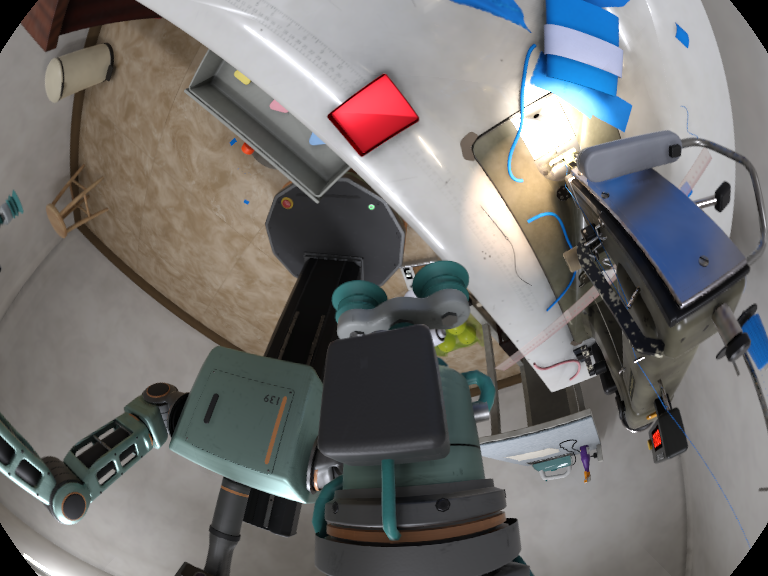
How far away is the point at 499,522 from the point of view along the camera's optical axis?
0.05m

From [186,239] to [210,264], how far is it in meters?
0.24

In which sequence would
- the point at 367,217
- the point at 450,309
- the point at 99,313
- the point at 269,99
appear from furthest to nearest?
the point at 99,313 > the point at 367,217 > the point at 269,99 > the point at 450,309

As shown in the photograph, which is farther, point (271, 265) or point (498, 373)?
point (498, 373)

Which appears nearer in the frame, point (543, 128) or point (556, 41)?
point (556, 41)

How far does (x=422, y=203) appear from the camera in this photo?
1.018ft

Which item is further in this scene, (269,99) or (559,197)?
(269,99)

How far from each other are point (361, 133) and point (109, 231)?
8.575 ft

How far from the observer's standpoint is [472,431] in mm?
81

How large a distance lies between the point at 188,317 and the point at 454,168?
2.65m

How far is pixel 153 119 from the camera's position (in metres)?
0.83

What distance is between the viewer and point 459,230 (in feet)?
1.08

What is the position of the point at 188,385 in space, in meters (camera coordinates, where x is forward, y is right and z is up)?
(1.822, -1.696, -0.846)

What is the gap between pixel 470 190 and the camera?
0.29 metres

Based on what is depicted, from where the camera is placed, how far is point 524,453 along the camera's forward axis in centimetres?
107.6

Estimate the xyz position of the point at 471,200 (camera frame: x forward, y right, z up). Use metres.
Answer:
(0.298, 0.103, 0.103)

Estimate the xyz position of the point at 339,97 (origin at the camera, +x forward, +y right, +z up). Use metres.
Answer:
(0.229, -0.046, 0.196)

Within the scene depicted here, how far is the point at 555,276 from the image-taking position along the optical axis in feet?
1.17

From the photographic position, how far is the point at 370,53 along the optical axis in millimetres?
192

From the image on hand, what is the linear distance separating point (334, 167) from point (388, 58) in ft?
0.69

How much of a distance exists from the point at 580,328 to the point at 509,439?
0.67m

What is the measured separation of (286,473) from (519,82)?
2.038 feet

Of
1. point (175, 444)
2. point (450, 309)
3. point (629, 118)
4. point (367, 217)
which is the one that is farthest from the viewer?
point (367, 217)
